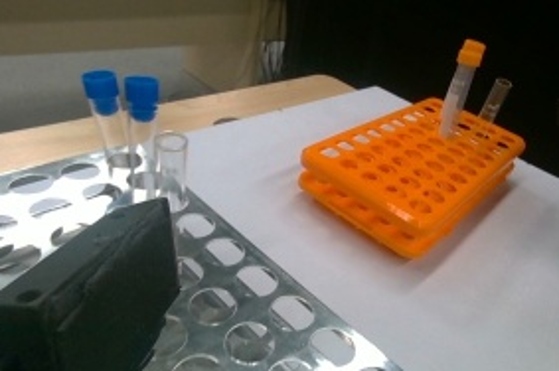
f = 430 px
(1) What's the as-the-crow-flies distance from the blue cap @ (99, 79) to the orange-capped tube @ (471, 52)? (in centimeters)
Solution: Roughly 31.7 centimeters.
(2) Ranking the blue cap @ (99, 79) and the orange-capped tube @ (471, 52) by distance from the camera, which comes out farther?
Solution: The more distant is the orange-capped tube.
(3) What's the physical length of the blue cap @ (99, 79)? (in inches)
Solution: around 0.9 inches
